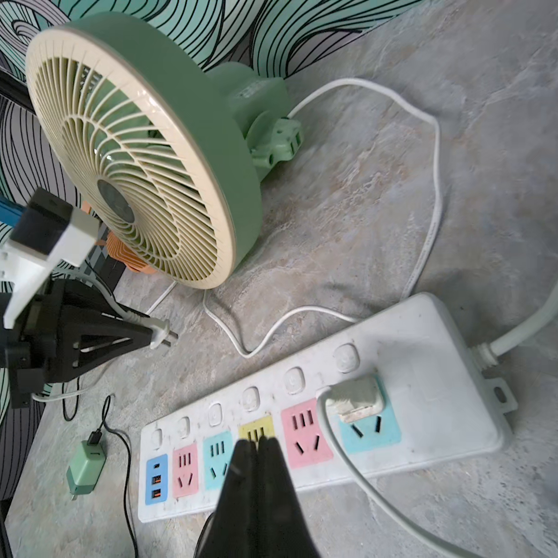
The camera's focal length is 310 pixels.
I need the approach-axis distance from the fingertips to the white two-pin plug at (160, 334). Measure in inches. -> 7.8 in more.
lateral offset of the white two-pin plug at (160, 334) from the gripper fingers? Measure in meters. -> About 0.095 m to the left.
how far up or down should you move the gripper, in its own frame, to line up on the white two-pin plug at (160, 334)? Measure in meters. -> Go 0.107 m down.
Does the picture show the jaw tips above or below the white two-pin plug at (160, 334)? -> The jaw tips appear below the white two-pin plug at (160, 334) in the picture.
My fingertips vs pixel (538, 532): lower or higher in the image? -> The fingertips are higher in the image.
